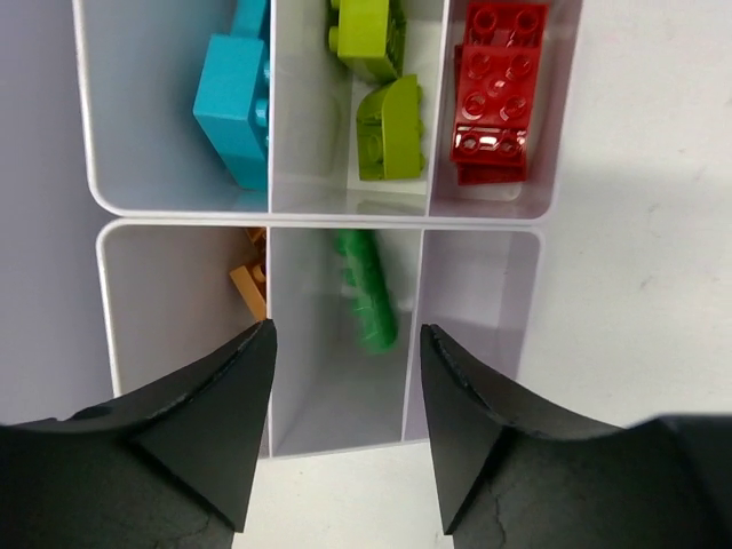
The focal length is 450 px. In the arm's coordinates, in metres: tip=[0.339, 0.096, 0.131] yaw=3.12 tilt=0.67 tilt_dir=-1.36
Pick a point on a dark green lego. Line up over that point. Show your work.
Dark green lego: pixel (368, 292)
Going straight down, the gripper lands at: (392, 262)
Offset right in the image ≈ -0.008 m
Offset up in the image ≈ -0.009 m
Image right, in the arm's axes = (cos(yaw), sin(yaw)) = (cos(3.12), sin(3.12)) = (-1.000, 0.022)
Image up, in the arm's axes = (-sin(yaw), cos(yaw)) = (-0.022, -1.000)
Move = offset right · image right + offset up · image up = -0.008 · (-1.000, 0.022) + (-0.009) · (-0.022, -1.000) = (0.008, 0.009) m
Goal = tip + move = (0.339, 0.096) + (0.008, 0.009) = (0.347, 0.105) m
Length of the move = √(0.008² + 0.009²) = 0.012 m
Lined up before the move (within 0.02 m)? 0.012 < 0.02, so yes
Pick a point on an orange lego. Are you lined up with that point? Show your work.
Orange lego: pixel (251, 288)
Going straight down, the gripper lands at: (392, 262)
Offset right in the image ≈ -0.061 m
Offset up in the image ≈ -0.004 m
Image right, in the arm's axes = (cos(yaw), sin(yaw)) = (cos(3.12), sin(3.12)) = (-1.000, 0.022)
Image up, in the arm's axes = (-sin(yaw), cos(yaw)) = (-0.022, -1.000)
Move = offset right · image right + offset up · image up = -0.061 · (-1.000, 0.022) + (-0.004) · (-0.022, -1.000) = (0.061, 0.003) m
Goal = tip + move = (0.339, 0.096) + (0.061, 0.003) = (0.400, 0.099) m
Length of the move = √(0.061² + 0.003²) = 0.061 m
Lined up (within 0.02 m)? 0.061 ≥ 0.02, so no
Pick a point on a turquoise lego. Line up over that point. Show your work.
Turquoise lego: pixel (235, 109)
Going straight down, the gripper lands at: (392, 262)
Offset right in the image ≈ -0.042 m
Offset up in the image ≈ 0.071 m
Image right, in the arm's axes = (cos(yaw), sin(yaw)) = (cos(3.12), sin(3.12)) = (-1.000, 0.022)
Image up, in the arm's axes = (-sin(yaw), cos(yaw)) = (-0.022, -1.000)
Move = offset right · image right + offset up · image up = -0.042 · (-1.000, 0.022) + 0.071 · (-0.022, -1.000) = (0.040, -0.072) m
Goal = tip + move = (0.339, 0.096) + (0.040, -0.072) = (0.379, 0.024) m
Length of the move = √(0.040² + (-0.072)²) = 0.082 m
Lined up before the move (within 0.02 m)? 0.082 ≥ 0.02, so no
